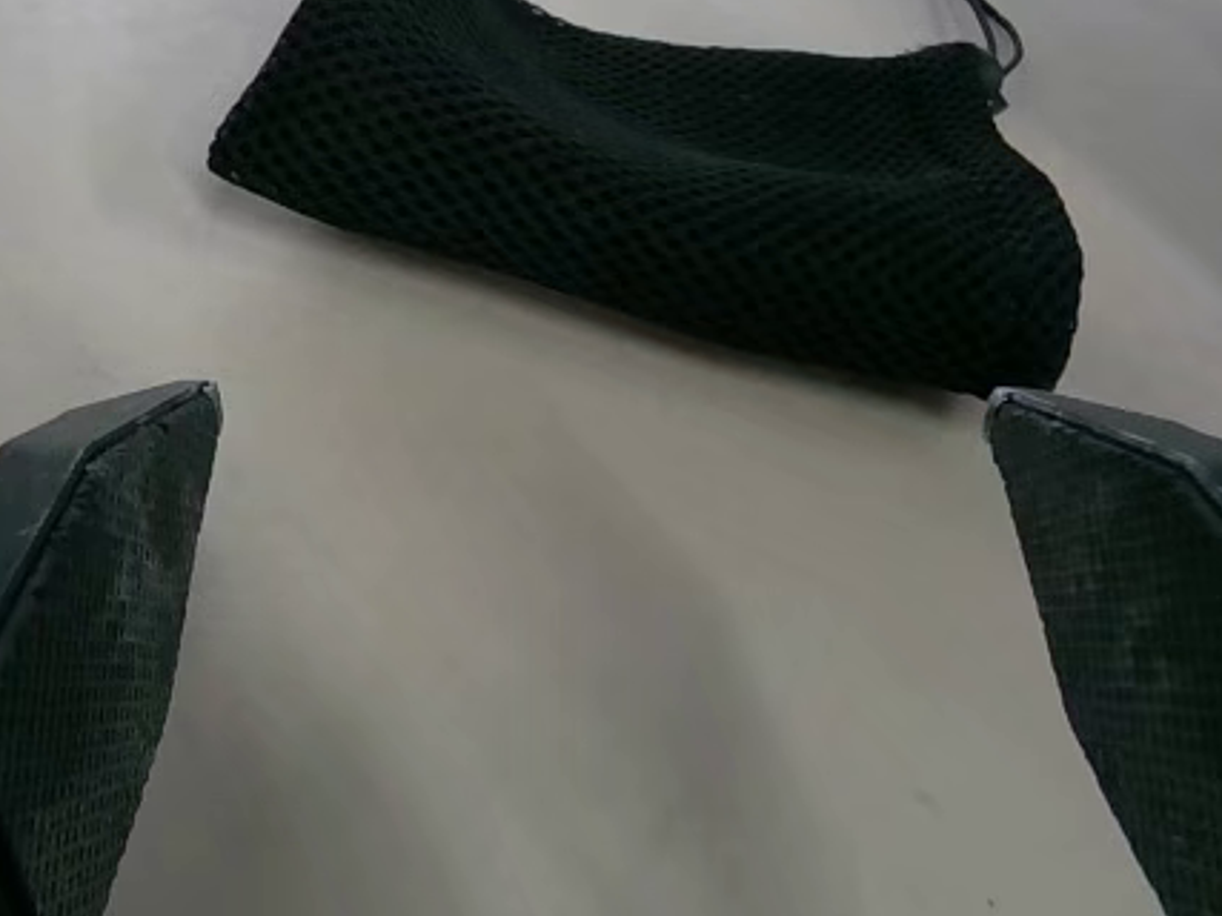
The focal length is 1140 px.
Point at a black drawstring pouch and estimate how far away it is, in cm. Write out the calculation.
Location: (831, 210)
Endpoints: (286, 23), (1046, 178)
Apparent size = sqrt((1046 - 286)^2 + (178 - 23)^2) = 776 px
Actual size: about 13.1 cm
Depth = focal length * actual size / apparent size = 1140 * 13.1 / 776 = 19.2 cm
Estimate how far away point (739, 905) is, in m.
0.120
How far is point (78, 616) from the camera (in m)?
0.071
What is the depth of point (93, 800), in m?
0.073
